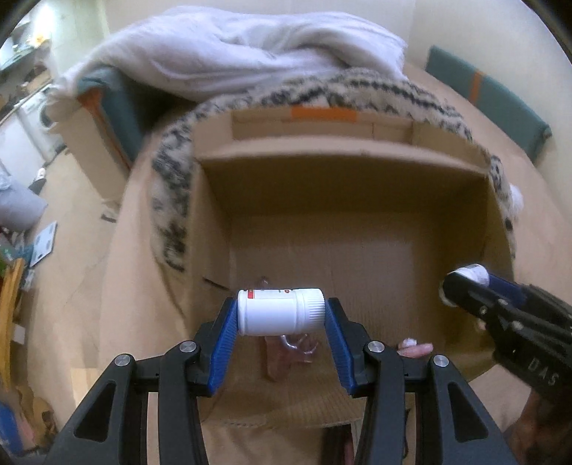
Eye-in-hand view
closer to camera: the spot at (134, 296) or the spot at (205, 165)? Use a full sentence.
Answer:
Comparing how far the spot at (134, 296) and the spot at (205, 165) are from the camera, the nearer is the spot at (205, 165).
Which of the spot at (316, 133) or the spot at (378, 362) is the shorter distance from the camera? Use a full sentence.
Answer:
Of the spot at (316, 133) and the spot at (378, 362), the camera is closer to the spot at (378, 362).
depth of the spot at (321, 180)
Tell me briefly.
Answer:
The spot at (321, 180) sits 191 mm from the camera.
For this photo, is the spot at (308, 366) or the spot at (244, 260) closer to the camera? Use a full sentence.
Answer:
Comparing the spot at (308, 366) and the spot at (244, 260), the smaller distance from the camera belongs to the spot at (308, 366).
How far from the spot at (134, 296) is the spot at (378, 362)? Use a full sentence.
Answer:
As the crow flies, the spot at (378, 362) to the spot at (134, 296) is 277 mm.
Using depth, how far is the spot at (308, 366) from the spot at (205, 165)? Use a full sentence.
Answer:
The Euclidean distance from the spot at (308, 366) to the spot at (205, 165) measures 205 mm.
